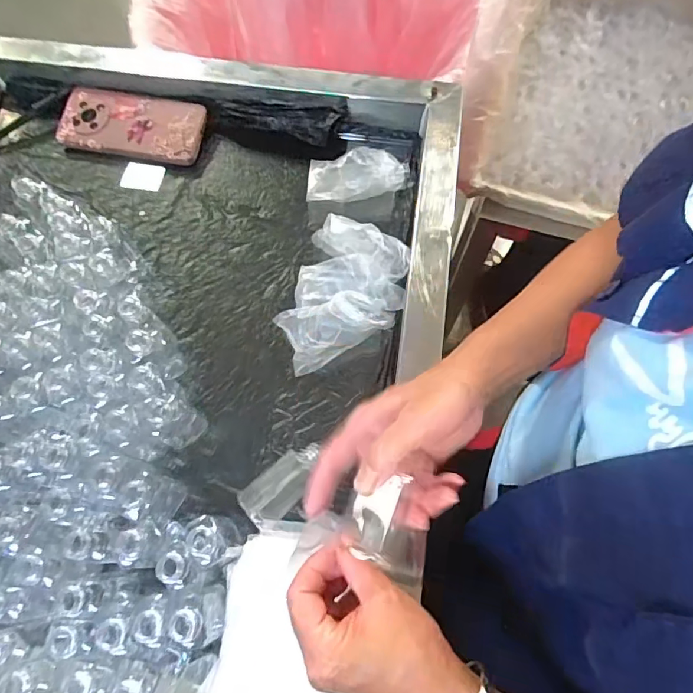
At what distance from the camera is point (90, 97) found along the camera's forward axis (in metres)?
0.554

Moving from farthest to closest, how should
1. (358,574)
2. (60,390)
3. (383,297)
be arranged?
(383,297)
(60,390)
(358,574)

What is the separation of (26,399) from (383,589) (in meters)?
0.306

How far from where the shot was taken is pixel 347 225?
47.6 centimetres

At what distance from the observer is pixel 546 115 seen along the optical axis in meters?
0.826

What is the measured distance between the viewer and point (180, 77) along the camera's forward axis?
1.773 ft

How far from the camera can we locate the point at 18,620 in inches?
12.88

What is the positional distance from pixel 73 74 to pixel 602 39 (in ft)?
2.680

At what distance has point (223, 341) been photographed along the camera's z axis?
0.472 meters

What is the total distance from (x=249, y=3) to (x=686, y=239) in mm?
1013

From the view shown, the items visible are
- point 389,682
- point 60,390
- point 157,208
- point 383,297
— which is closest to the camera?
point 389,682

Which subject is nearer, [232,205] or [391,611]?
[391,611]

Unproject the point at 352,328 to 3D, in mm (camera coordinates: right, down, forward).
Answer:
(6, -16, 431)

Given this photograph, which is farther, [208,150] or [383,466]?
[208,150]

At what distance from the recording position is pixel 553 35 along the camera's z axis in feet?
2.545

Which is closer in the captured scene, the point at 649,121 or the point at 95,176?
the point at 95,176

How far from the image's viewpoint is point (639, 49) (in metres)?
0.769

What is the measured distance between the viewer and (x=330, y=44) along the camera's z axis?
3.454 ft

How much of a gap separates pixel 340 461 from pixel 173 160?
0.411m

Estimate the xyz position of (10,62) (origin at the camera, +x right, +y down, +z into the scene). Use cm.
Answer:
(-39.7, -33.6, 55.7)

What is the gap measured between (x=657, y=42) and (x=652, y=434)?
0.820 meters

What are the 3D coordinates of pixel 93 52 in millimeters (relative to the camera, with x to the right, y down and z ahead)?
(-295, -343, 548)

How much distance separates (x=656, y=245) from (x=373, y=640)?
279 mm
